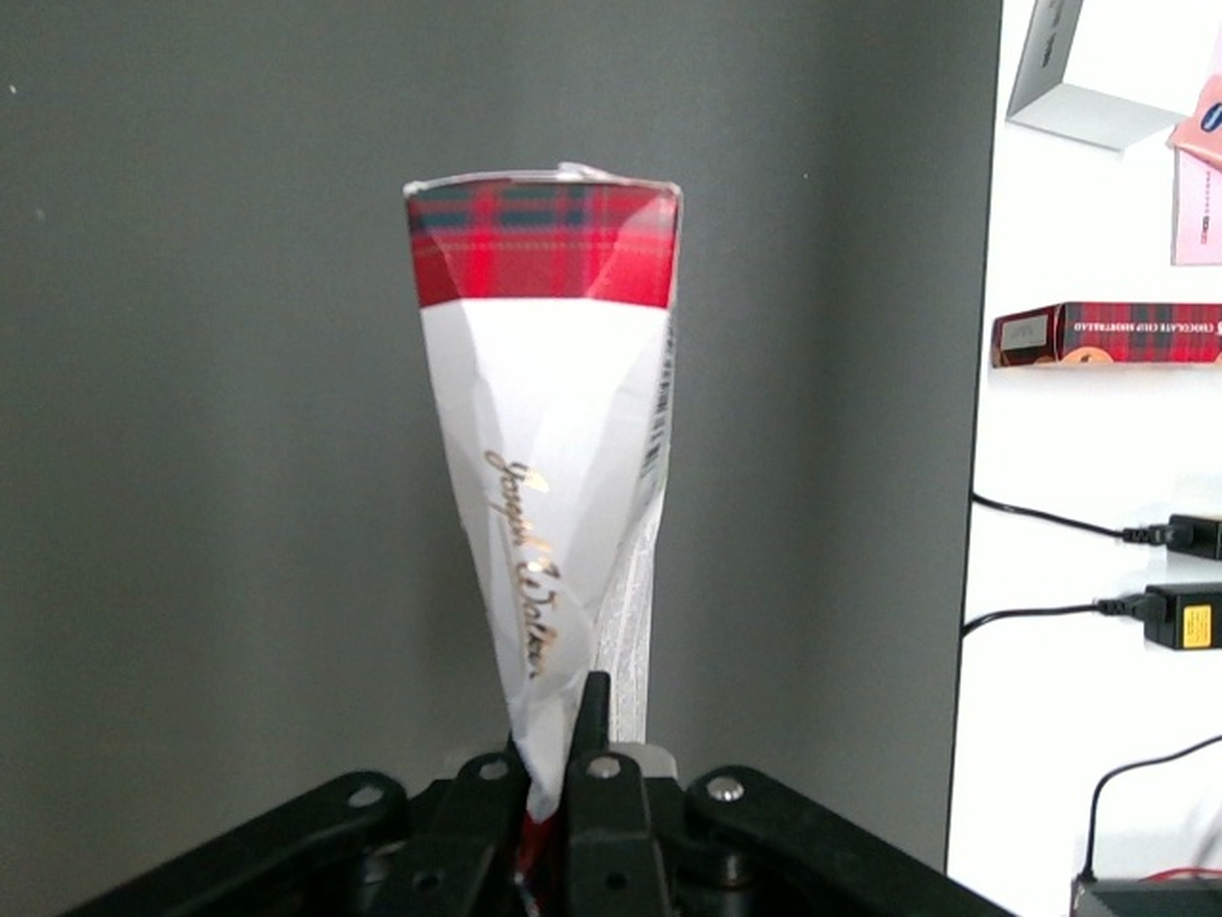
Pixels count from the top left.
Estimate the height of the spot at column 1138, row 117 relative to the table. 0.03 meters
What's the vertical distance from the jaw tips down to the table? 0.38 meters
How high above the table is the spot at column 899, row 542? 0.00 meters
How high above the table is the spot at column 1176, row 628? 0.03 meters
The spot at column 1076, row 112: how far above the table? 0.03 meters
